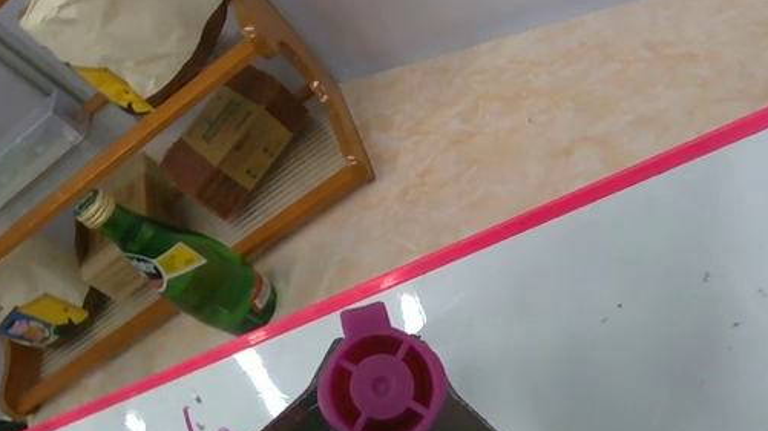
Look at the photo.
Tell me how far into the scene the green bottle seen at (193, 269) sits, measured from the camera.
~49 cm.
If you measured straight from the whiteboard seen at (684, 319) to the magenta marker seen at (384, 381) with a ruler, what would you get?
~14 cm.
